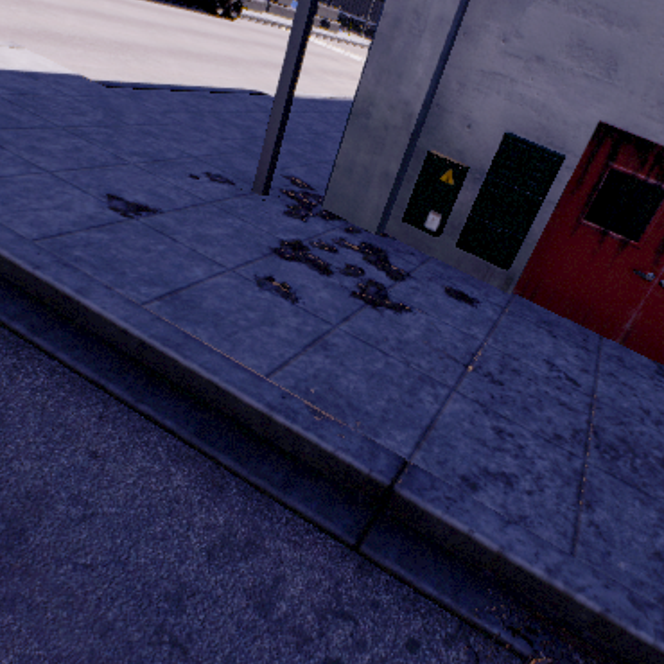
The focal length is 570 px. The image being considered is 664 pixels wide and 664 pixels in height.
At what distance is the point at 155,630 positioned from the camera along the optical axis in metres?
2.88

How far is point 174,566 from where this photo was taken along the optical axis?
3.21m

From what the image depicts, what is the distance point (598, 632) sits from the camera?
3.50m

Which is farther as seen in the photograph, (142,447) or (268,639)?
(142,447)

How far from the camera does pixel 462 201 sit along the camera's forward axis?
7.64 m

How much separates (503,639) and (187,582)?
185 cm

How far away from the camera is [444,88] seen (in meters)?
7.28

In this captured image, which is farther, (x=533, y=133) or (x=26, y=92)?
(x=26, y=92)

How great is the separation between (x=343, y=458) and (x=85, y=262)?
292 centimetres

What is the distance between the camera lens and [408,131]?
745 cm

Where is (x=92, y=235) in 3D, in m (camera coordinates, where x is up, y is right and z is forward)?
(0.92, -2.27, 5.57)

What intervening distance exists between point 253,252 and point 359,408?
2.62m

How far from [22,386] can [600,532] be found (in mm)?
4192

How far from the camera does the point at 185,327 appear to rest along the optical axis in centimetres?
473

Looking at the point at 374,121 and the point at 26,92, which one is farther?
the point at 26,92

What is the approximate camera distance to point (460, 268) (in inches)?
313

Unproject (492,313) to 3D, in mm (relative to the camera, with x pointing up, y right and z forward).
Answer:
(236, 1991, 6997)

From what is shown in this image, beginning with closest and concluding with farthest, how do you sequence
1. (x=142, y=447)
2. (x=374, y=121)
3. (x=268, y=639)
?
(x=268, y=639) < (x=142, y=447) < (x=374, y=121)

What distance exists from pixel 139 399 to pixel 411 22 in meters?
5.66

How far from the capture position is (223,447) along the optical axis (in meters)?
3.98

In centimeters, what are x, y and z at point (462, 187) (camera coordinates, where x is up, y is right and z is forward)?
(193, 175, 758)

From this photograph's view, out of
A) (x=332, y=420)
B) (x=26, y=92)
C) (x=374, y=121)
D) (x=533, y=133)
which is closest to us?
(x=332, y=420)

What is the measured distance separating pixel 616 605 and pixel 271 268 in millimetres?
4307
